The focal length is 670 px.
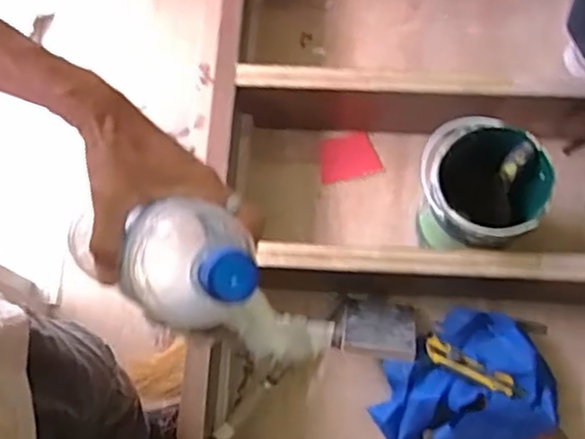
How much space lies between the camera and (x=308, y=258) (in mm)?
994

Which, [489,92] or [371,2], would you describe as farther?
[371,2]

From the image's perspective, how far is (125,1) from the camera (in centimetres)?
161.7

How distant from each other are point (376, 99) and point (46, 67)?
75.4 centimetres

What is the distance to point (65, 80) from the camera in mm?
427

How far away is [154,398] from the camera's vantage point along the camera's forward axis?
1.308 metres

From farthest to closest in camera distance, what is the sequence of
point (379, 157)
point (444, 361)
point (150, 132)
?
1. point (379, 157)
2. point (444, 361)
3. point (150, 132)

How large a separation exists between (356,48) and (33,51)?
0.952m

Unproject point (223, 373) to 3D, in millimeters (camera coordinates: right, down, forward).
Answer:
(-102, 229, 990)

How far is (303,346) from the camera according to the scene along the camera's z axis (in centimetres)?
47.2

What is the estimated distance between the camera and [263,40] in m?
1.328

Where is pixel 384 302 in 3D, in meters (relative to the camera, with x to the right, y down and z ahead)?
(0.152, 0.138, 1.099)

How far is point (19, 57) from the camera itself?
417mm

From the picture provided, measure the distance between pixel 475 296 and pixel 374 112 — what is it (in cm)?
35.6

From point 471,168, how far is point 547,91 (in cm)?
18.5

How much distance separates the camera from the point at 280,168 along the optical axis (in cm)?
120.5

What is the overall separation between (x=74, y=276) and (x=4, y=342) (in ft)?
2.707

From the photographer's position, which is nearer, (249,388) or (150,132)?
(150,132)

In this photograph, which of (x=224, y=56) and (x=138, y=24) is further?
(x=138, y=24)

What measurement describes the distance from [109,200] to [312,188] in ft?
2.612

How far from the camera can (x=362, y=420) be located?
3.478ft

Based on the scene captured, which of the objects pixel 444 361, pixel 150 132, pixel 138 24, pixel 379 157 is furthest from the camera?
pixel 138 24

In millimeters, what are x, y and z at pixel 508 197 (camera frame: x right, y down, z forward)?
(329, -33, 1024)
